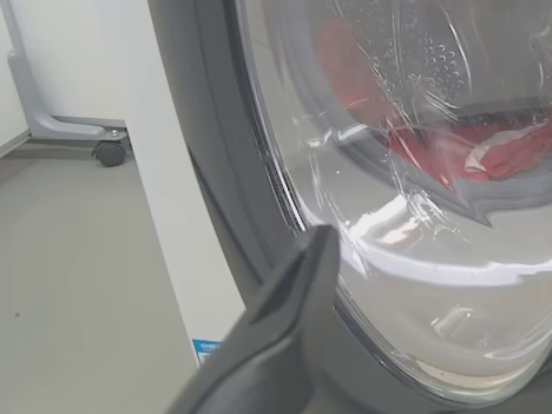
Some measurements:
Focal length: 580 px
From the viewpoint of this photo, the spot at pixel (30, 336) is 76 centimeters away.
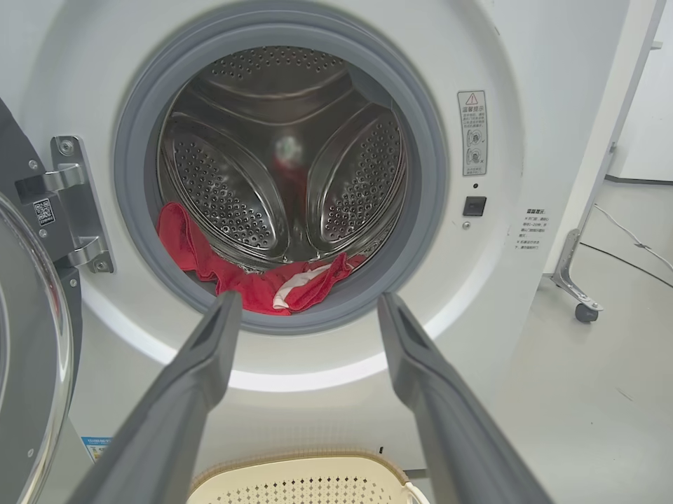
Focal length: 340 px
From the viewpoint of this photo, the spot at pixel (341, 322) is 40 centimeters away.
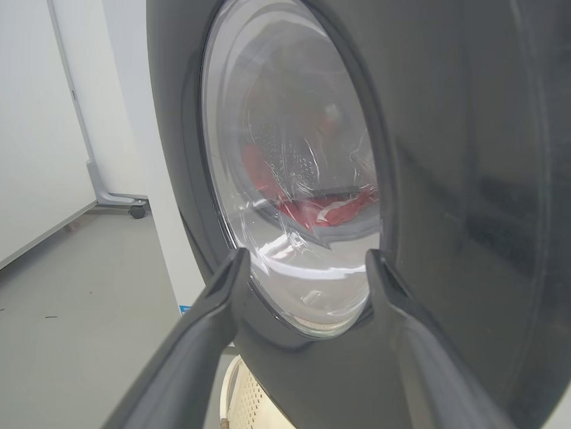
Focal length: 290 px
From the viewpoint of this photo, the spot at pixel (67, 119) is 100 centimeters away.
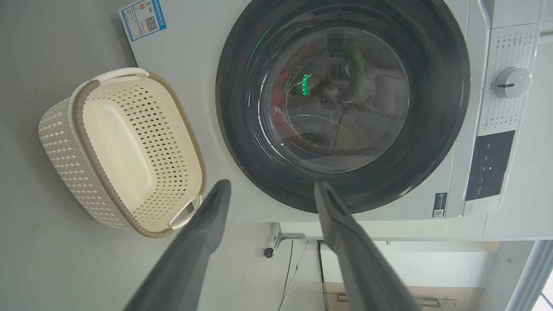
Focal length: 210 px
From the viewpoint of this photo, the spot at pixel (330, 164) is 48 centimeters away.
